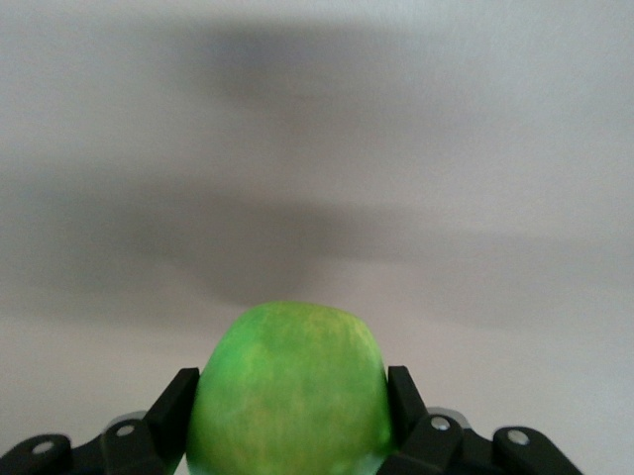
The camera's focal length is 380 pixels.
depth reading for point x=570, y=368:
306 millimetres
nearer of point x=179, y=242 and point x=366, y=22:
point x=366, y=22
depth of point x=120, y=369:
343 millimetres
camera depth of point x=144, y=293:
294 millimetres
